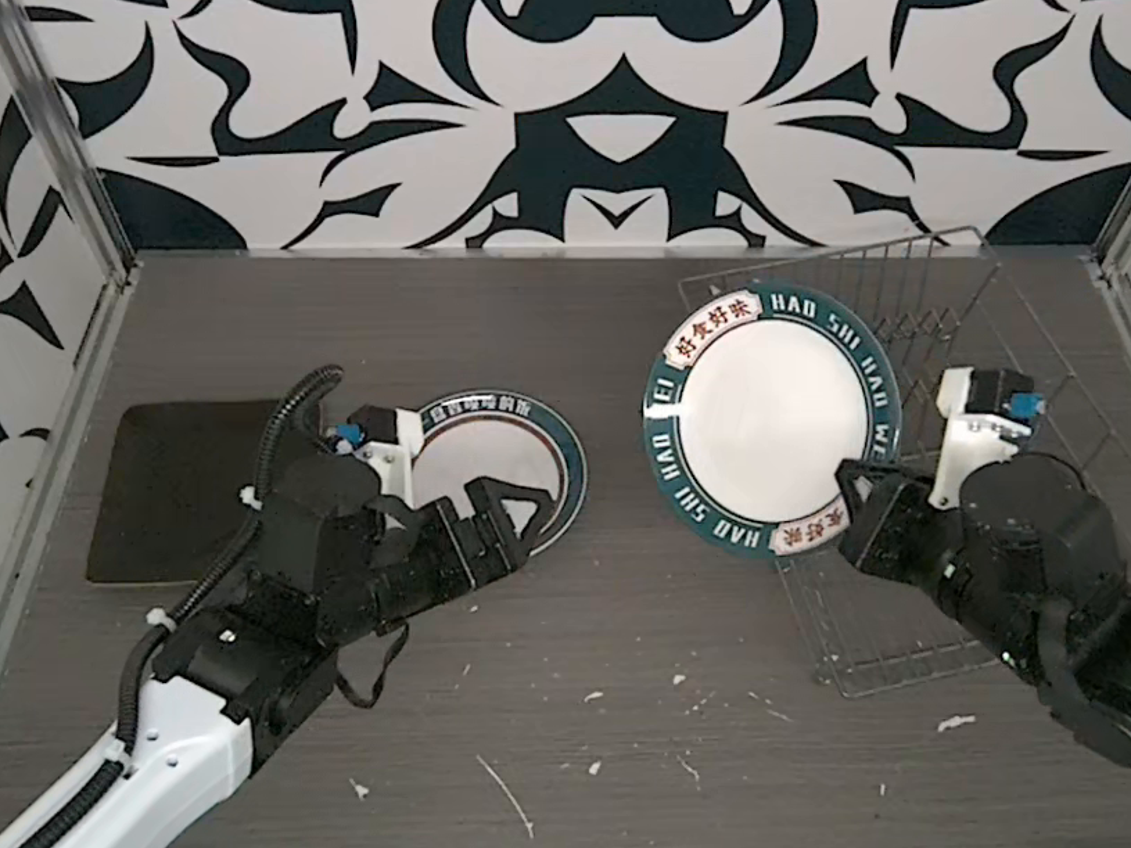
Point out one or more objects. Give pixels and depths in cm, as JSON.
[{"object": "dark square plate", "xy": [143, 444], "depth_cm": 104.9}]
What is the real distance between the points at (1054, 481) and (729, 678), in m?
0.449
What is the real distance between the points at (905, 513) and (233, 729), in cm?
40.1
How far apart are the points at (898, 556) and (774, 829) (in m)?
0.321
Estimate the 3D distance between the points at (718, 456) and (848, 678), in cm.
26.2
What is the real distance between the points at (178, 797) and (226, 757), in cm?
3.0
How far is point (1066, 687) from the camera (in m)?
0.524
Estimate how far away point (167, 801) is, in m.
0.514
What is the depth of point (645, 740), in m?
0.880
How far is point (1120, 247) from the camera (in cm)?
126.1
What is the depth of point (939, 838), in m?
0.831
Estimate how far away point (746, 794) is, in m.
0.856
